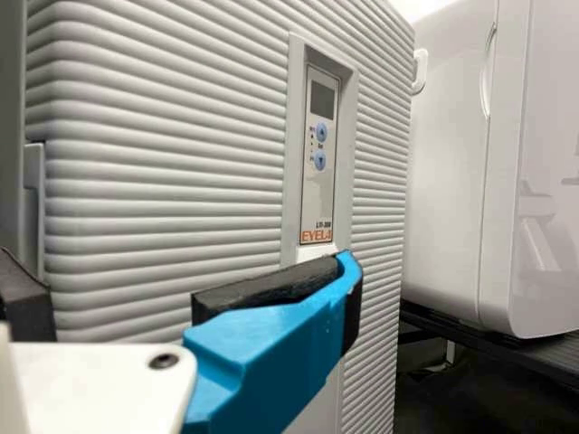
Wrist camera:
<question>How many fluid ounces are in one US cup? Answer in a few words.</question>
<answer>Eight US fluid ounces</answer>
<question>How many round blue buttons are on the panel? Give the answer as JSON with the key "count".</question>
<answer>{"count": 2}</answer>
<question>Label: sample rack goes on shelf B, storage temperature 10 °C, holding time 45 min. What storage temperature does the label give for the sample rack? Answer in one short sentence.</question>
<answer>The label gives a storage temperature of 10 °C.</answer>
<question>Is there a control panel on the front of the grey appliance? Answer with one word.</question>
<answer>Yes</answer>
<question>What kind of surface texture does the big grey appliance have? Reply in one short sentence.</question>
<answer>Its surface is covered in horizontal ridges.</answer>
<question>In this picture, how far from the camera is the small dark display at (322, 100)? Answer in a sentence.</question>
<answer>Relative to the camera, the small dark display at (322, 100) sits at a depth of 11.0 inches.</answer>
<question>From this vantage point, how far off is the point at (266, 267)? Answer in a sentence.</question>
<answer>From the viewpoint of this photo, the point at (266, 267) is 9.5 inches away.</answer>
